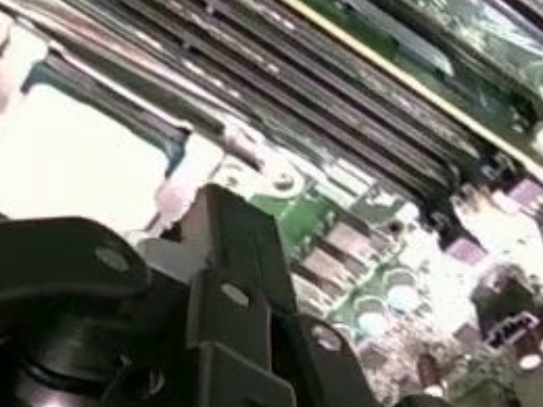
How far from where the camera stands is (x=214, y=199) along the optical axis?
15.5cm

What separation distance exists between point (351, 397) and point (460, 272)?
124 mm

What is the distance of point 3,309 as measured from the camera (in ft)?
0.313

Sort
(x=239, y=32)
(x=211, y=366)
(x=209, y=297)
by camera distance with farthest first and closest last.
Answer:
1. (x=239, y=32)
2. (x=209, y=297)
3. (x=211, y=366)

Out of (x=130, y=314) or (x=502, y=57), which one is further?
(x=502, y=57)

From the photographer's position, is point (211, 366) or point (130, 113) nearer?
point (211, 366)

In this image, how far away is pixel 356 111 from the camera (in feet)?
0.665

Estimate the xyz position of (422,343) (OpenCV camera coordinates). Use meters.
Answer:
(0.044, 0.042, 0.250)

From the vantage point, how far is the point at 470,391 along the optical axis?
0.260 metres

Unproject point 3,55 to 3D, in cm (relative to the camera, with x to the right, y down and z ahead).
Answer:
(-6.4, -3.5, 19.5)

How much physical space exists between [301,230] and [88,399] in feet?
0.409

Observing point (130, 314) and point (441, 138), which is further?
point (441, 138)

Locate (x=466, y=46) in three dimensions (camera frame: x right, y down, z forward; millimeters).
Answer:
(43, -35, 197)

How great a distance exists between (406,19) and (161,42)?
5.5 centimetres

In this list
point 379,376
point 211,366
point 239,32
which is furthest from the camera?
point 379,376

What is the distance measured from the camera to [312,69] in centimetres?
19.9

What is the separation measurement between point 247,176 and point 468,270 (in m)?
0.068

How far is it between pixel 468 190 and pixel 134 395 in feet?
0.384

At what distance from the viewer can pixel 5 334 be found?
101mm

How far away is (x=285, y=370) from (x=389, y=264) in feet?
0.387

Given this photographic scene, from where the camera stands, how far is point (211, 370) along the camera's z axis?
95mm

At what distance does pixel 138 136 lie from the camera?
0.675 ft

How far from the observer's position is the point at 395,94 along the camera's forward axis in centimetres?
20.2
